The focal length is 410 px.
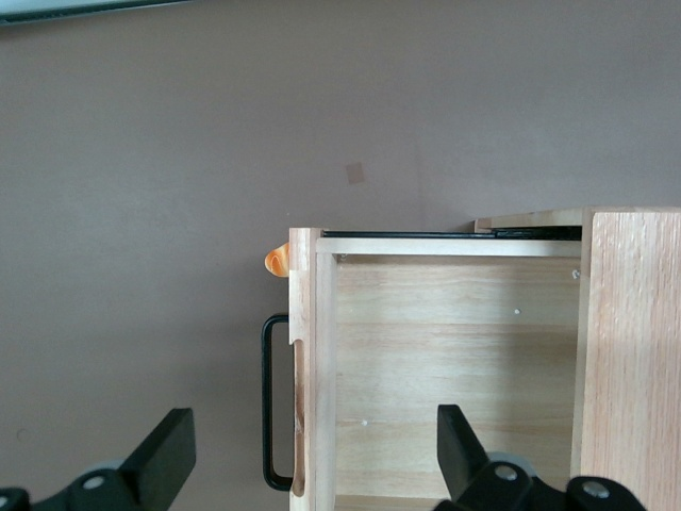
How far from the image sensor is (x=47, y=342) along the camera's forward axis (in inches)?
26.33

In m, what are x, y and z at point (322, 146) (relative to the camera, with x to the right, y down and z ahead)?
(-0.031, -0.174, 0.622)

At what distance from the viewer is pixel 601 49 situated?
592mm

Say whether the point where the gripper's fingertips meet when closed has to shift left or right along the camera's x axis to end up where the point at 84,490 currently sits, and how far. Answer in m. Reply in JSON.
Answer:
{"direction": "left", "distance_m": 0.050}

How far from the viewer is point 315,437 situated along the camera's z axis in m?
0.35

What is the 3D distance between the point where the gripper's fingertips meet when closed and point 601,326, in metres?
0.24

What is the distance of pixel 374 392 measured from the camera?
429mm

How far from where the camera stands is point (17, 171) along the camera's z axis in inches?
25.62

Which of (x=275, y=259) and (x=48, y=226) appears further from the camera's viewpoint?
(x=48, y=226)

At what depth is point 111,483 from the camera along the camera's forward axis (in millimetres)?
101

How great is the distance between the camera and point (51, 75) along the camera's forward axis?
63.8cm

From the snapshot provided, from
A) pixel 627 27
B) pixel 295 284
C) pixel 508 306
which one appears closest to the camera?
pixel 295 284

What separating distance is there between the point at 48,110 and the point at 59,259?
0.23 m

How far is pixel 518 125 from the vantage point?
23.83 inches

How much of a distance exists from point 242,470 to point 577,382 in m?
0.55

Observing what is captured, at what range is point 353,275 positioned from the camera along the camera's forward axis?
1.374ft

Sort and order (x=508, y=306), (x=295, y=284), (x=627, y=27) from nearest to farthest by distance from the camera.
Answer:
(x=295, y=284)
(x=508, y=306)
(x=627, y=27)

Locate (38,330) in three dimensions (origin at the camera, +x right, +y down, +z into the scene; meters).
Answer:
(-0.497, 0.112, 0.668)

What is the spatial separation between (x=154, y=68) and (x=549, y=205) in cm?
63.3

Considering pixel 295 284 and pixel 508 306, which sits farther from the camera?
pixel 508 306

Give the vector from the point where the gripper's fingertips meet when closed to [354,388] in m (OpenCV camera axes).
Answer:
(0.024, 0.079, 0.266)

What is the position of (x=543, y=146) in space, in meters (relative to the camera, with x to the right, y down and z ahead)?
(0.294, -0.170, 0.606)

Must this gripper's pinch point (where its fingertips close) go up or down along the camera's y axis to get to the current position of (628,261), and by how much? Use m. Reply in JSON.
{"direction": "up", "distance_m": 0.053}

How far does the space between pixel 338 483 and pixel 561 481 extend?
231 millimetres

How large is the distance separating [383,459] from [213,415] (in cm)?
34.1

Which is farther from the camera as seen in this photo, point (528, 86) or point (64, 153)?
point (64, 153)

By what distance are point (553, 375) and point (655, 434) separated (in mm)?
120
